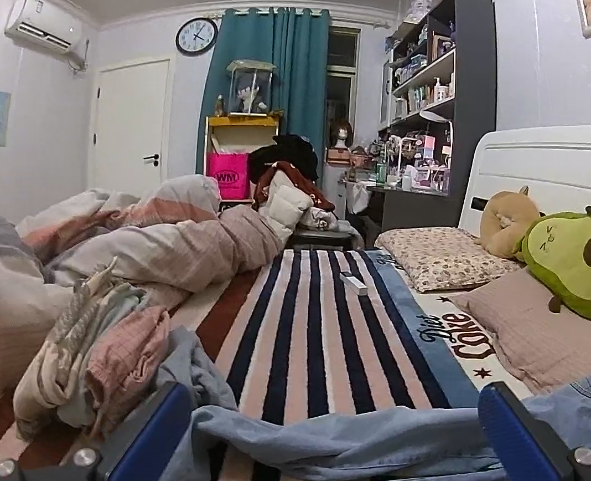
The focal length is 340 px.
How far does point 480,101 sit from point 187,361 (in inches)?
69.74

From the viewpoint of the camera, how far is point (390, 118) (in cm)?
266.3

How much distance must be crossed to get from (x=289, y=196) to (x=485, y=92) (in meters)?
1.311

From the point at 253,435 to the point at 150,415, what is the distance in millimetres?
291

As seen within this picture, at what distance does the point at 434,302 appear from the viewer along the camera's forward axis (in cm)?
89.7

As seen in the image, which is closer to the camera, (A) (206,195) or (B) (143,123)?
(A) (206,195)

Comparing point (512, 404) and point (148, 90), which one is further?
point (148, 90)

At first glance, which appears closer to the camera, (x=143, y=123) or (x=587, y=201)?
(x=587, y=201)

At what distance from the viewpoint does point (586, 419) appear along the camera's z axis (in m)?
0.271

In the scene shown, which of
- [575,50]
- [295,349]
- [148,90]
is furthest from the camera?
[148,90]

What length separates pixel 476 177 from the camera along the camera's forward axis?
1.466 meters

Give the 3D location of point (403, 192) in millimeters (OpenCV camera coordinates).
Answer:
(520, -242, 1591)

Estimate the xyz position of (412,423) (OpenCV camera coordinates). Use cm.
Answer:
(13.4, 21.1, 33.7)

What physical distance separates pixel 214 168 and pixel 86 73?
1913mm

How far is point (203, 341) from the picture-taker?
66.5 cm

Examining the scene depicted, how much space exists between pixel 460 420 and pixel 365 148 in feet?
9.645

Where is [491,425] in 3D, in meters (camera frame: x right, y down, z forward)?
(0.065, 0.061, 0.088)

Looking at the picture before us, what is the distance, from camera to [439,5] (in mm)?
1568

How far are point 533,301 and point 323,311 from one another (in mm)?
536

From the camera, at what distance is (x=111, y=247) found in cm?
69.1

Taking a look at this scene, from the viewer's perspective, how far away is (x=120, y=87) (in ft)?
9.551

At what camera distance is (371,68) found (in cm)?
296.0

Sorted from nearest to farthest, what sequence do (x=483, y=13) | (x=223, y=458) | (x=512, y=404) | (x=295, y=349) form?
(x=512, y=404), (x=223, y=458), (x=295, y=349), (x=483, y=13)
